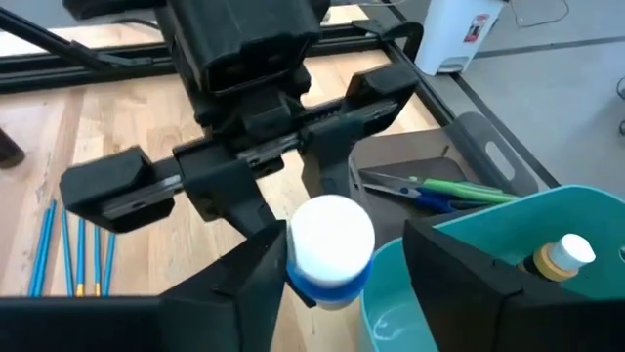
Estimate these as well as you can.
the depth at the white cap at (x=330, y=226) (m)? Roughly is fine.
0.10 m

Is the white cap at (x=330, y=226) more than 0.04 m in width? Yes or no?
No

What's the z-distance of the paint bottle at (x=554, y=263) from the camera (m)? Roughly is fine.
0.29 m

Depth of the teal bin at (x=506, y=230) from the viewer (m)? Roughly is fine.
0.32 m

